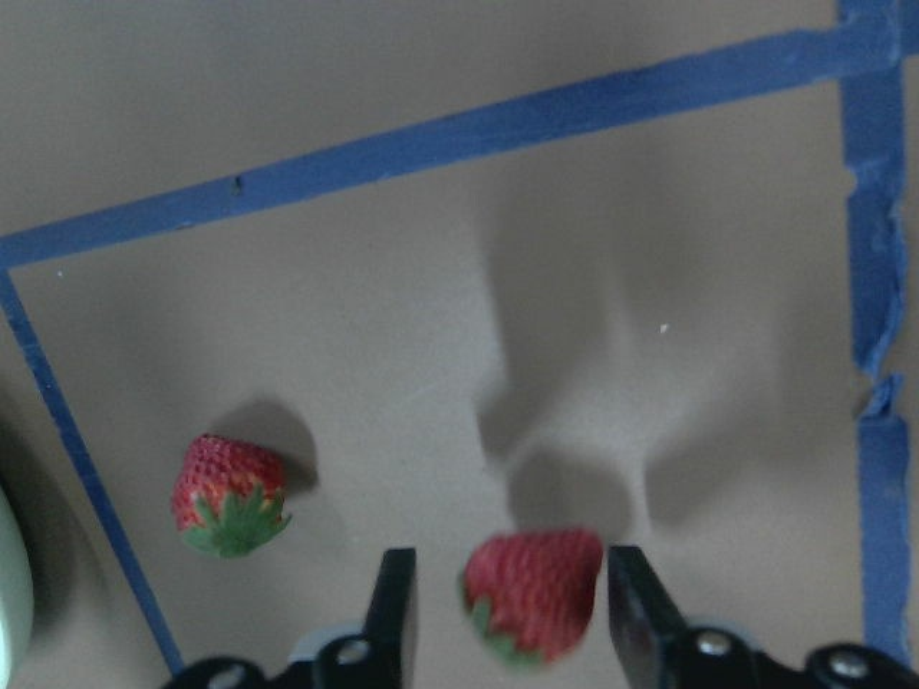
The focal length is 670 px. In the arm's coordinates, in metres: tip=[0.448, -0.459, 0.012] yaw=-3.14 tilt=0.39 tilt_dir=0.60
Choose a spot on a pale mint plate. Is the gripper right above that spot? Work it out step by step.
Pale mint plate: at (15, 563)
Where the gripper would land: (512, 586)
Gap right in the picture ≈ -0.181 m
Gap up in the picture ≈ -0.036 m (measured parallel to the ground, though from here the point appears above the landing spot)
Picture right, in the arm's axes = (cos(yaw), sin(yaw)) = (cos(-3.14), sin(-3.14)) = (-1.000, -0.002)
Picture up, in the arm's axes = (-sin(yaw), cos(yaw)) = (0.002, -1.000)
Move = gap right * picture right + gap up * picture up = -0.181 * (-1.000, -0.002) + (-0.036) * (0.002, -1.000) = (0.181, 0.036) m
New position = tip + move = (0.448, -0.459) + (0.181, 0.036) = (0.629, -0.423) m
Distance to move = sqrt(0.181^2 + 0.036^2) = 0.185 m
Lined up (within 0.02 m)? 0.185 >= 0.02, so no
